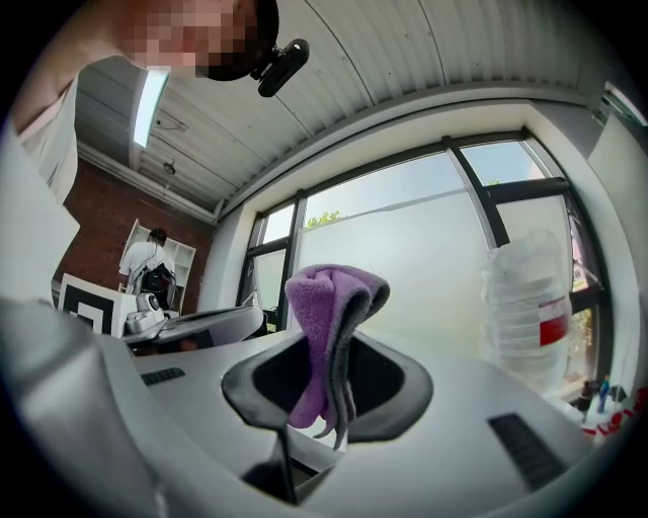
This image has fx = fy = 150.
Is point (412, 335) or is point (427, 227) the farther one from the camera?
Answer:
point (427, 227)
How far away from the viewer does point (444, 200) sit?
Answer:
0.90 meters
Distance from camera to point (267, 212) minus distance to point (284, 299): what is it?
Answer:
0.88 meters
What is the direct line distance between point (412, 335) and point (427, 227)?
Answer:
0.71 meters
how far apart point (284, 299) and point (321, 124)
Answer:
1.78 meters
